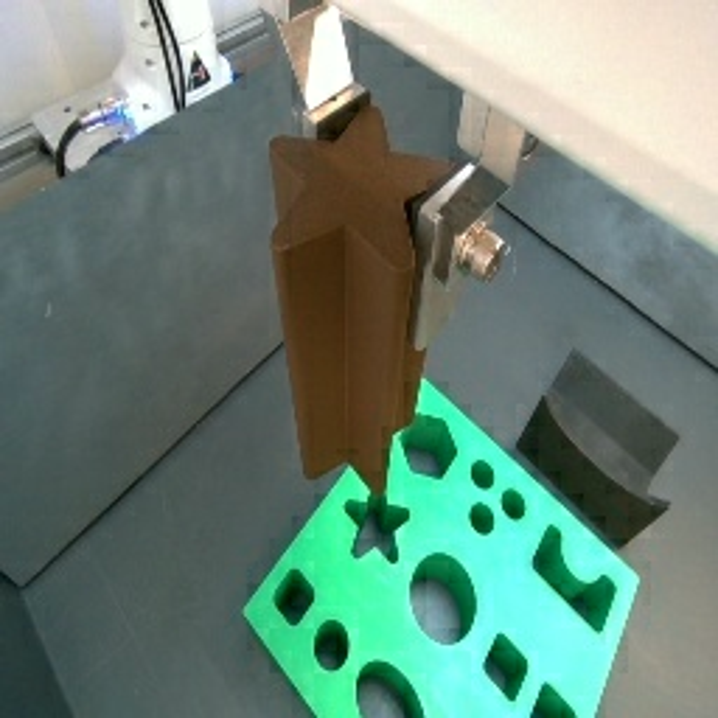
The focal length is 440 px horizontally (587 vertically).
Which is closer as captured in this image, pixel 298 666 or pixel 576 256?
pixel 298 666

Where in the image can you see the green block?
[301,604]

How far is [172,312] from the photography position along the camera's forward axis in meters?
0.435

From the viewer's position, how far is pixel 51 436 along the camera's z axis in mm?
377

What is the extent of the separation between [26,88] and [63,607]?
0.592 meters

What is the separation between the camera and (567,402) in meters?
0.490

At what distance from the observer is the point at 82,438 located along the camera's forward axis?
0.393m

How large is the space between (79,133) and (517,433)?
0.642 m

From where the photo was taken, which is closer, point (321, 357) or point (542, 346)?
point (321, 357)

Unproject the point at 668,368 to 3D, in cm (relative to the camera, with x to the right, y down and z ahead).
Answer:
(38.6, 0.6, 52.7)

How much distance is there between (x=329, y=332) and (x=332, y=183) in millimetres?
33

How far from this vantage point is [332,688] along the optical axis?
0.314m

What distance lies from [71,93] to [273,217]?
1.522 feet

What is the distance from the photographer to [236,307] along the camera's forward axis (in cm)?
47.5

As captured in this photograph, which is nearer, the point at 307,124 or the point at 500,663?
the point at 307,124

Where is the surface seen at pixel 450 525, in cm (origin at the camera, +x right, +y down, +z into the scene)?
(8.5, 10.5, 37.4)

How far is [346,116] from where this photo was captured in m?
0.143

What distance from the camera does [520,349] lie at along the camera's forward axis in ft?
1.737
